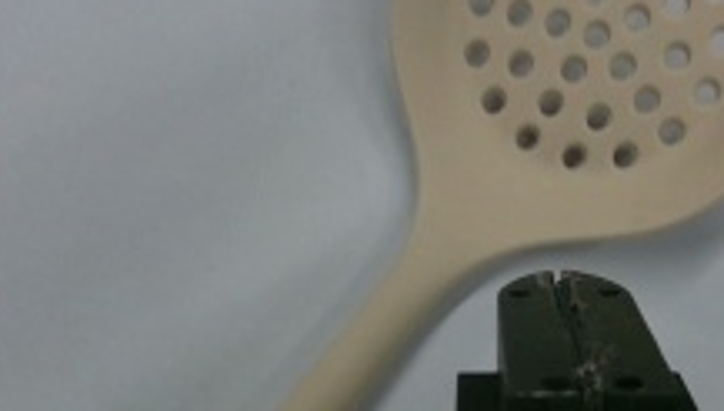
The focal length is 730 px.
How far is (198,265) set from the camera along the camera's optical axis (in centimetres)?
18.8

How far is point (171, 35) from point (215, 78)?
0.059 ft

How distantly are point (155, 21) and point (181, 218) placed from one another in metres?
0.059

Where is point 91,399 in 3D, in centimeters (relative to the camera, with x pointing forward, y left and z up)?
(17.6, 6.1, -4.5)

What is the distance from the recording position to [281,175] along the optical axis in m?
0.198

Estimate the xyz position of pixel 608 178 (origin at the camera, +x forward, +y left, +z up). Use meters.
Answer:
(0.179, -0.063, 0.007)

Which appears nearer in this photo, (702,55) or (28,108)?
(702,55)

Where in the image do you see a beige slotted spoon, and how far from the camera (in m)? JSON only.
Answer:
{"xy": [595, 65], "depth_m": 0.182}

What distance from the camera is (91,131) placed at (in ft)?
0.669

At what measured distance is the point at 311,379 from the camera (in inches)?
6.72

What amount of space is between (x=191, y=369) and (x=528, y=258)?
0.085 m

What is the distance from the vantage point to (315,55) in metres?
0.212

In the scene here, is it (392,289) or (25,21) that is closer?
(392,289)

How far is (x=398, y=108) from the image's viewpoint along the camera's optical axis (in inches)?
8.05

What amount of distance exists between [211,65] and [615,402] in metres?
0.163

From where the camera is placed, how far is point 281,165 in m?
0.199

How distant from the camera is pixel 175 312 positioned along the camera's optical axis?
18.3 centimetres

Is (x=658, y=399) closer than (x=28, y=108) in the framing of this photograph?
Yes
